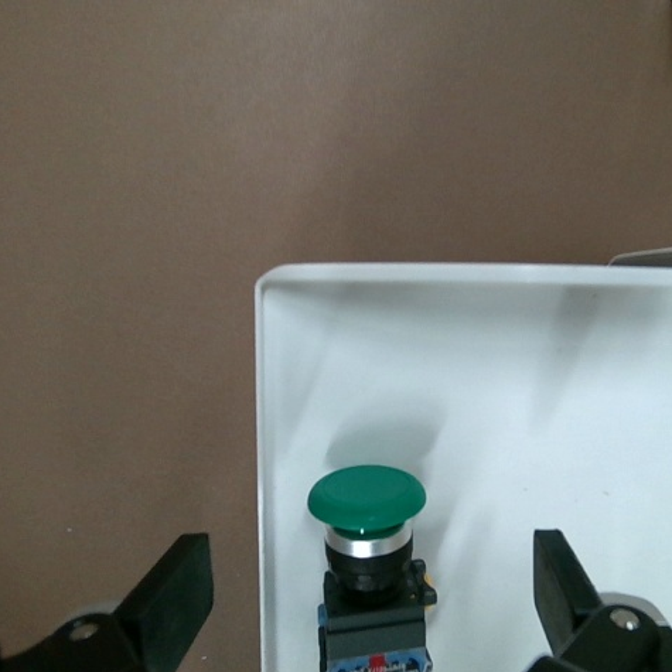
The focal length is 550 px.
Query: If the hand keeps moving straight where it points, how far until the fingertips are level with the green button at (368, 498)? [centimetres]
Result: 1cm.
